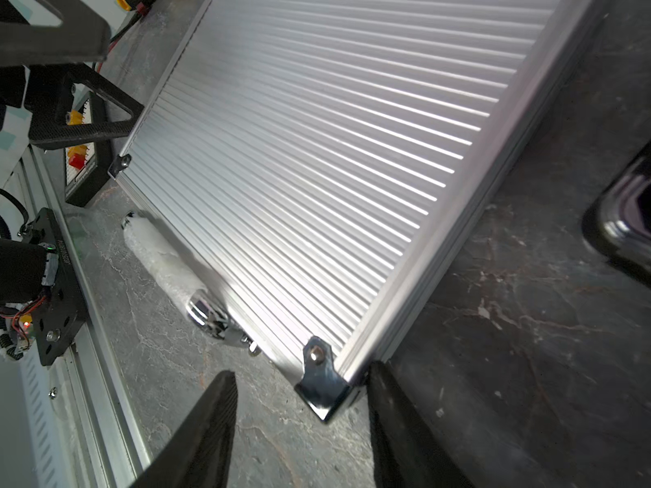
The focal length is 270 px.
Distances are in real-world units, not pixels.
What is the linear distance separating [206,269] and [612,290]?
170mm

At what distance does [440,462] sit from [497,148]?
0.087 m

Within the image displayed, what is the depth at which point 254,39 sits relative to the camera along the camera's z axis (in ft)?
0.492

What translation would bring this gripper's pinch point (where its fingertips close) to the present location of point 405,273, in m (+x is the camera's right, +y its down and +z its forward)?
(0.036, -0.039, 0.001)

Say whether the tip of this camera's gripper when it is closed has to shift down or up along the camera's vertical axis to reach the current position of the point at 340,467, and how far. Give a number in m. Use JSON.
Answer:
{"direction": "down", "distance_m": 0.057}

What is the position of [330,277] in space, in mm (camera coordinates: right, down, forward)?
(1, 12, 105)

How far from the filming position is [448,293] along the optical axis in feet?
0.469

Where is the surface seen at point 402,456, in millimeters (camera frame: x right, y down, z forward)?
(19, 49, 72)

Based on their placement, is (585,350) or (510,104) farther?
(585,350)

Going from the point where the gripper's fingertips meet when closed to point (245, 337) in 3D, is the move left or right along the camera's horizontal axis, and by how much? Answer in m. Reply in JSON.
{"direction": "left", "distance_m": 0.024}

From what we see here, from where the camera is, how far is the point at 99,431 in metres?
0.214

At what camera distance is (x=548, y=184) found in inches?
5.43

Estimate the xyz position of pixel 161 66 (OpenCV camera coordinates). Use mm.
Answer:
(-197, -199, 303)

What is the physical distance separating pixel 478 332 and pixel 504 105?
9.0 cm

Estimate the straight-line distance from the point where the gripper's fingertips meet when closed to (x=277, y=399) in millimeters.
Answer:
80

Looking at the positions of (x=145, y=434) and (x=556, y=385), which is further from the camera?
(x=145, y=434)

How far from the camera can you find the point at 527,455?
12.1 centimetres

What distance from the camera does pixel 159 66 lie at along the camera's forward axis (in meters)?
0.305

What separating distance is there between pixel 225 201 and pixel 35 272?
298 millimetres

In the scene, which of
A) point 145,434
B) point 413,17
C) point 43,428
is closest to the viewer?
point 413,17

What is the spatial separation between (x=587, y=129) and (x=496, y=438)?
134mm

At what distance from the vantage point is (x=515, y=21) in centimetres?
10.2

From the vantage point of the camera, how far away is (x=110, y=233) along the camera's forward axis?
270 millimetres

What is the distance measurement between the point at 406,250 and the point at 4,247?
1.279ft

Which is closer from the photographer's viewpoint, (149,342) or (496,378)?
(496,378)

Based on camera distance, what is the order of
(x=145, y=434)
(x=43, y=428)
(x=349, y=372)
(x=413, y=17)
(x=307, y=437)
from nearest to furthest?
(x=349, y=372)
(x=413, y=17)
(x=307, y=437)
(x=145, y=434)
(x=43, y=428)

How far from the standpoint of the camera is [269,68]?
0.141m
